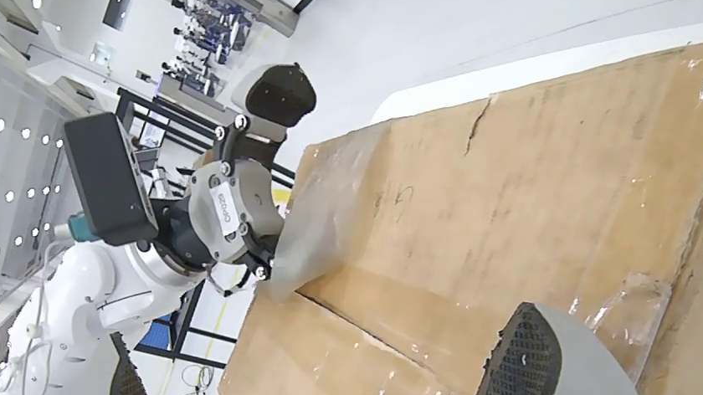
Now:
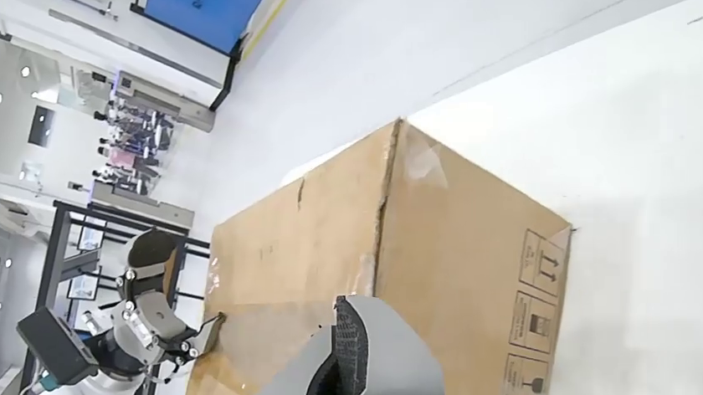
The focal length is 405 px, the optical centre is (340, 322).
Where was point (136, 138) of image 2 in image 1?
[211, 33]
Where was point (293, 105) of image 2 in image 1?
[384, 21]
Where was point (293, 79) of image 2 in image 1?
out of view
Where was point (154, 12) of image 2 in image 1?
out of view
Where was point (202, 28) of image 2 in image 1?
out of view
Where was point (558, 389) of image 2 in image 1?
out of view
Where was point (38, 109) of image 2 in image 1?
out of view
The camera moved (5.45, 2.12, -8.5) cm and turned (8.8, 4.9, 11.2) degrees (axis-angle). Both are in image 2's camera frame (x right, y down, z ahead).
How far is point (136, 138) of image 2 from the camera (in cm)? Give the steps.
Match in image 1: (211, 33)
Lens distortion: too large to triangulate
Depth by eye: about 459.3 cm
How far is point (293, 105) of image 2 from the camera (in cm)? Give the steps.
Match in image 1: (384, 21)
Lens distortion: too large to triangulate
Depth by eye: about 260.4 cm
